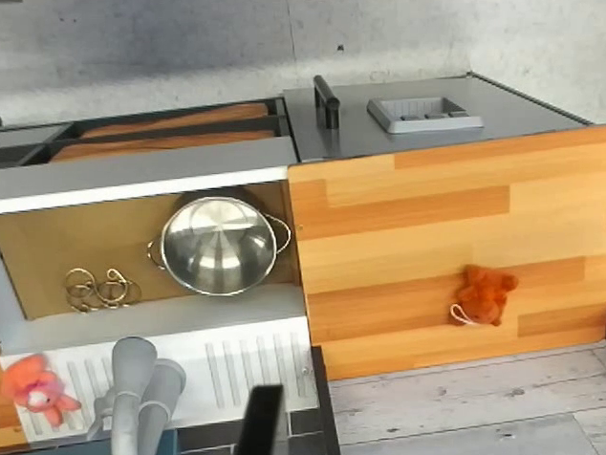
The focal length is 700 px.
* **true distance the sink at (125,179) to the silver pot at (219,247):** 114mm.
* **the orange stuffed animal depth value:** 739mm.
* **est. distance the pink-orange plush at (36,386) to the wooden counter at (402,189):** 429mm.
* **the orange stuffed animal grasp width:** 54mm.
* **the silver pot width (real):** 126mm.
